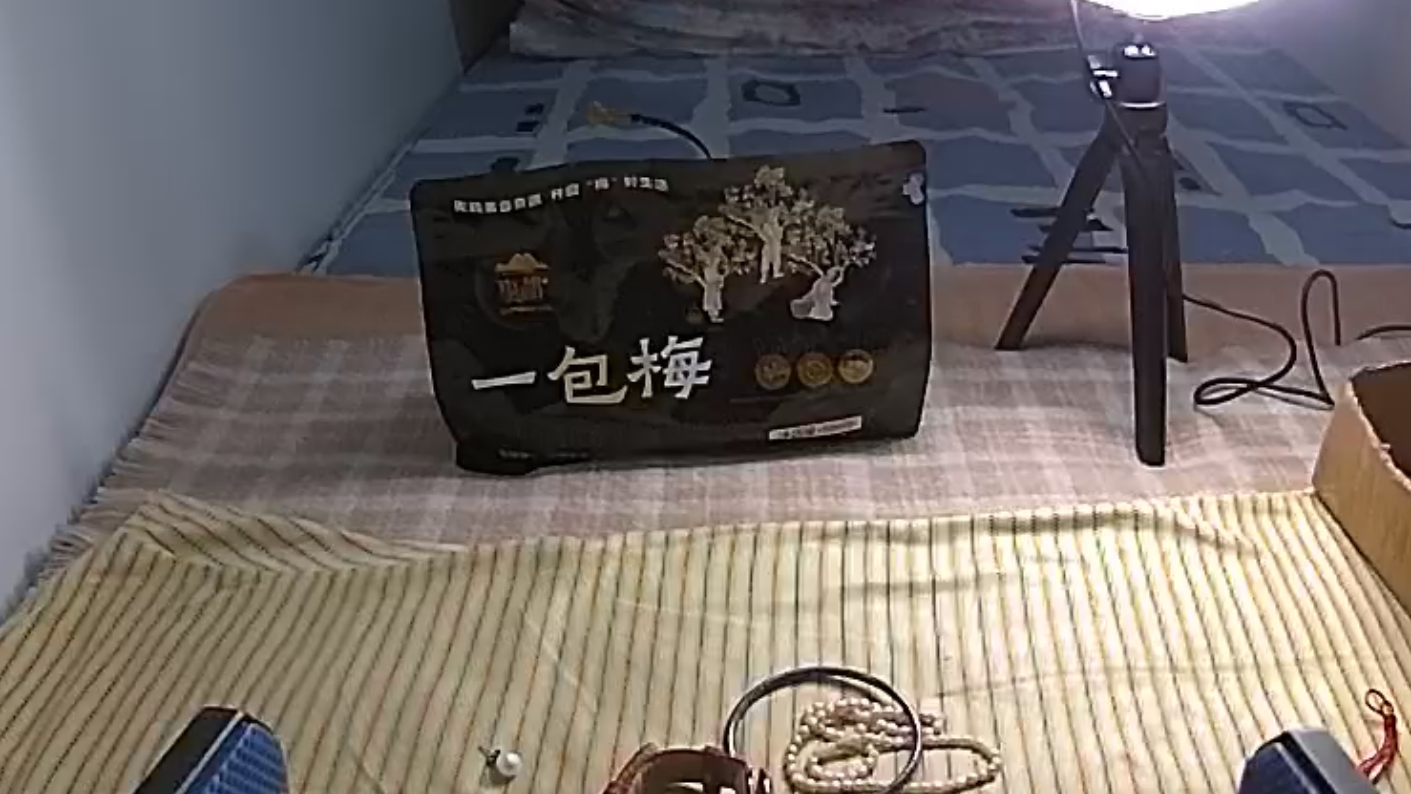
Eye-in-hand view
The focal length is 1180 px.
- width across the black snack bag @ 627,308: 14.1 centimeters
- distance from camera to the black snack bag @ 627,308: 54.4 centimeters
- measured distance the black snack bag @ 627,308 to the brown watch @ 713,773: 23.3 centimeters
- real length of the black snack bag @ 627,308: 23.7 centimeters
